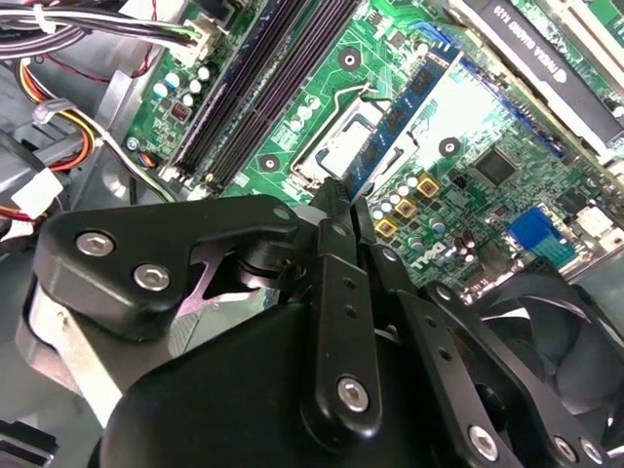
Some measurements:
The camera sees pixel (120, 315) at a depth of 0.070 metres.
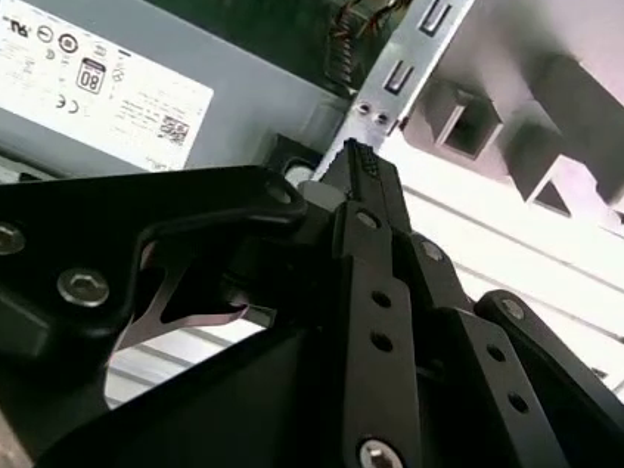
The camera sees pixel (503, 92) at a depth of 0.359 metres.
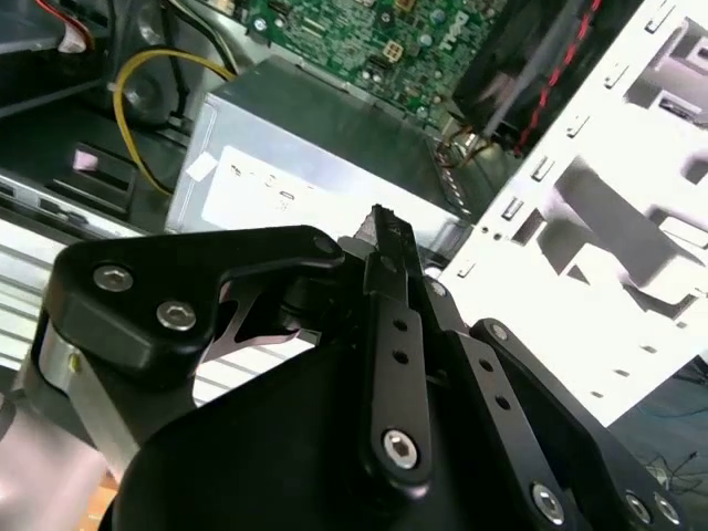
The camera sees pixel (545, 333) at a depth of 0.459 metres.
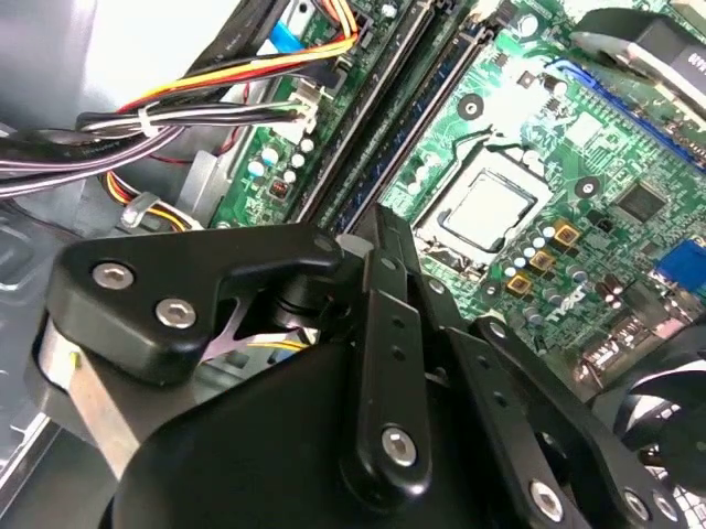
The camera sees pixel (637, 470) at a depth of 0.089 metres.
